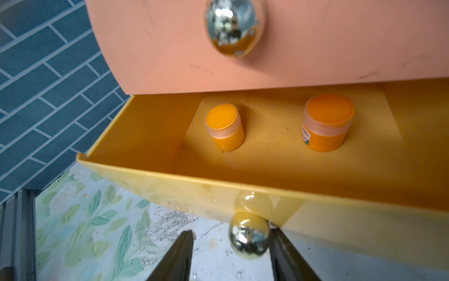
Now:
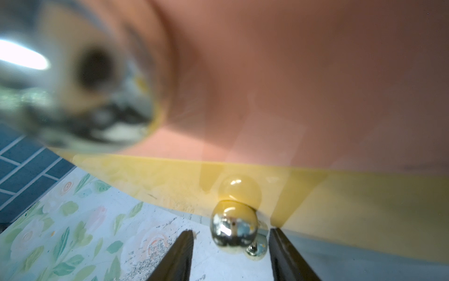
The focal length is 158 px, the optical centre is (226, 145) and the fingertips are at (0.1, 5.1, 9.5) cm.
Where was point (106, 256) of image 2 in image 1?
[136, 211]
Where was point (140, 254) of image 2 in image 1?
[166, 208]
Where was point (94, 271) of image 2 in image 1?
[127, 221]
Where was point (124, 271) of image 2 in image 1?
[154, 221]
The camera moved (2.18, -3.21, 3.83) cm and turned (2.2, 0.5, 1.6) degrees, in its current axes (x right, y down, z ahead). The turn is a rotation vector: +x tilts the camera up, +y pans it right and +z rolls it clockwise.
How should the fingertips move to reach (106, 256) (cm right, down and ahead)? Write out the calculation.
Same point in image 1: (136, 211)
Lens distortion: small
Corrected for the turn = (136, 211) rotated by (-2.2, -0.5, -1.6) degrees = (135, 221)
Disparity in y = 221 - 256 = -35 px
Pixels from centre = 221 - 145 = 76 px
Depth = (focal length * move down - pixels from centre * move ahead) / disparity = (158 * (-3.21) - 76 * 3.83) / (-35) = (-507.18 - 291.08) / (-35) = -798.26 / (-35) = 22.8 cm
Right of the camera ≈ -17.5 cm
Down from the camera ≈ 15.0 cm
From the fingertips = (right, down, depth) - fingertips = (-17.5, 15.0, 22.8) - (0.1, 5.1, 9.5) = (-17.6, 9.9, 13.3) cm
Between the fingers? no
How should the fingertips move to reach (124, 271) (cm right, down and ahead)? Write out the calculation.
Same point in image 1: (154, 221)
Lens distortion: small
Corrected for the turn = (154, 221) rotated by (-2.2, -0.5, -1.6) degrees = (153, 231)
Disparity in y = 231 - 271 = -40 px
Pixels from centre = 231 - 145 = 86 px
Depth = (focal length * move down - pixels from centre * move ahead) / disparity = (158 * (-3.21) - 86 * 3.83) / (-40) = (-507.18 - 329.38) / (-40) = -836.56 / (-40) = 20.9 cm
Right of the camera ≈ -13.6 cm
Down from the camera ≈ 15.5 cm
From the fingertips = (right, down, depth) - fingertips = (-13.6, 15.5, 20.9) - (0.1, 5.1, 9.5) = (-13.7, 10.4, 11.4) cm
Between the fingers? no
